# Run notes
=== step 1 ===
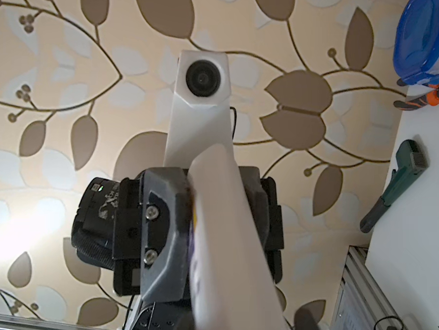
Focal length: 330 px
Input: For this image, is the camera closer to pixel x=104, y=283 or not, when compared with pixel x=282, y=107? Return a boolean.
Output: False
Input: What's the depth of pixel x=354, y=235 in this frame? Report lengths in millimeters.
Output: Around 702 mm
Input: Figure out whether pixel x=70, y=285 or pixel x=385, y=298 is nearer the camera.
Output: Pixel x=385, y=298
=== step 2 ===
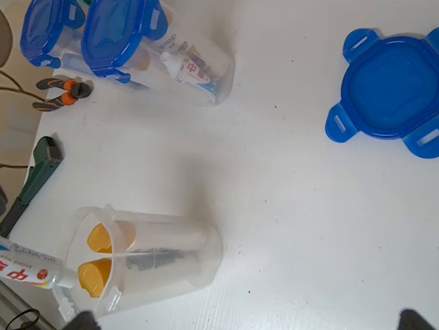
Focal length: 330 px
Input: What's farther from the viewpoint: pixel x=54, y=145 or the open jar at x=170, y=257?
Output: Pixel x=54, y=145
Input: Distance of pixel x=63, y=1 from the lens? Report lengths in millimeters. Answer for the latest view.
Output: Around 357 mm
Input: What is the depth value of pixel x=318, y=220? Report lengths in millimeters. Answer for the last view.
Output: Around 301 mm
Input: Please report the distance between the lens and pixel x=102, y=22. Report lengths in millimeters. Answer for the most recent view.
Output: Around 299 mm
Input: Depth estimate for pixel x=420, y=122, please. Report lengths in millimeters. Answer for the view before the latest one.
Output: Around 501 mm
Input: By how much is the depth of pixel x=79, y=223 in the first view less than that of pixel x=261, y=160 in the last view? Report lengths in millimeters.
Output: 69 mm
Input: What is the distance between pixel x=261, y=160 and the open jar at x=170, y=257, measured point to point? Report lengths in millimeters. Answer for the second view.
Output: Around 127 mm
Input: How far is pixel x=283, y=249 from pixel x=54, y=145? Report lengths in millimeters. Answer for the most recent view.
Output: Around 451 mm
